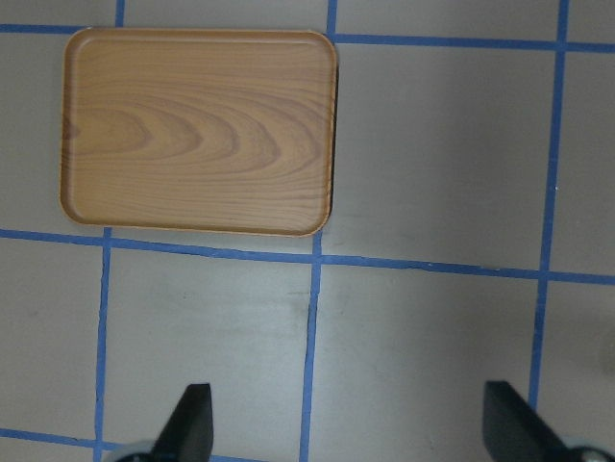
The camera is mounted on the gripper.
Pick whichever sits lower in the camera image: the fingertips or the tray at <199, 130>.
the fingertips
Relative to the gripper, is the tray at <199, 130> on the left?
yes
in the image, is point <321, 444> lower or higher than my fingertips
lower
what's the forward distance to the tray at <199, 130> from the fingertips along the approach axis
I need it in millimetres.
349
